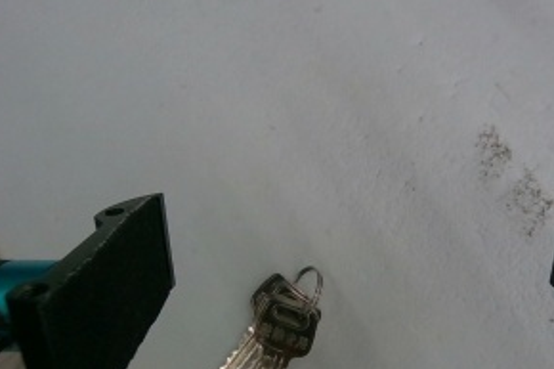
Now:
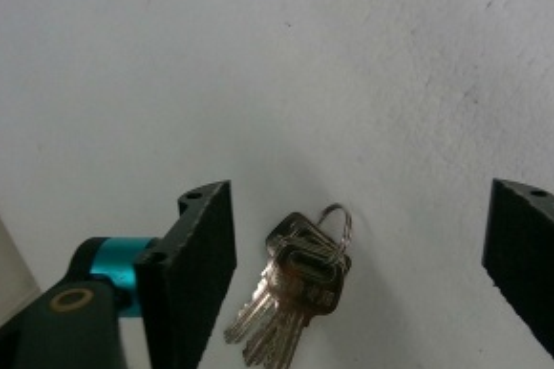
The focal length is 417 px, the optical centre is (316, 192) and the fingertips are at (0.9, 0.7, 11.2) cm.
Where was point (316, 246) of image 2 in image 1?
[294, 300]
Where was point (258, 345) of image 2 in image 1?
out of view
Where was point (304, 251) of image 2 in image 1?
[284, 304]
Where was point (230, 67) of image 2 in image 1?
[224, 158]
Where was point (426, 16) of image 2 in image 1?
[376, 125]
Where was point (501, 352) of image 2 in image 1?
out of view
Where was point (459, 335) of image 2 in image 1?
out of view
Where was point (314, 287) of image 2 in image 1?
[292, 334]
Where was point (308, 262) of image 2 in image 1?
[287, 314]
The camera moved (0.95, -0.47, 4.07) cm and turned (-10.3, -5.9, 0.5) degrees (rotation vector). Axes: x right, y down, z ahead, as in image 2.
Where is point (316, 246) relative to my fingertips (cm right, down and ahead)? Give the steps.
Same point in image 1: (294, 300)
Lens distortion: small
Without the rotation = (294, 300) rotated by (10.3, 5.9, -0.5) degrees = (338, 223)
Shift in y = 223 − 246 = -23 px
Pixels from centre = 223 − 192 = 31 px
Depth = (focal length × move down − pixels from centre × move ahead) / shift = (417 × (-0.47) − 31 × 4.07) / (-23) = (-195.99 − 126.17) / (-23) = -322.16 / (-23) = 14.0 cm
Right of the camera = (x − centre x) × depth / focal length = (316 − 316) × 14.0 / 417 = 0.0 cm
Down from the camera = (y − centre y) × depth / focal length = (246 − 192) × 14.0 / 417 = 1.8 cm
Offset = (right, down, depth) − fingertips = (0.0, 1.8, 14.0) − (0.9, 0.7, 11.2) = (-0.9, 1.1, 2.8) cm
Between the fingers? no
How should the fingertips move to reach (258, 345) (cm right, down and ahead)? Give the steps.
Same point in image 1: out of view, so can't triangulate
Estimated depth ≈ 14.7 cm
Right of the camera = (x − centre x) × depth / focal length = (258 − 316) × 14.7 / 417 = -2.0 cm
Down from the camera = (y − centre y) × depth / focal length = (345 − 192) × 14.7 / 417 = 5.4 cm
Offset = (right, down, depth) − fingertips = (-2.0, 5.4, 14.7) − (0.9, 0.7, 11.2) = (-2.9, 4.7, 3.5) cm
Between the fingers? no
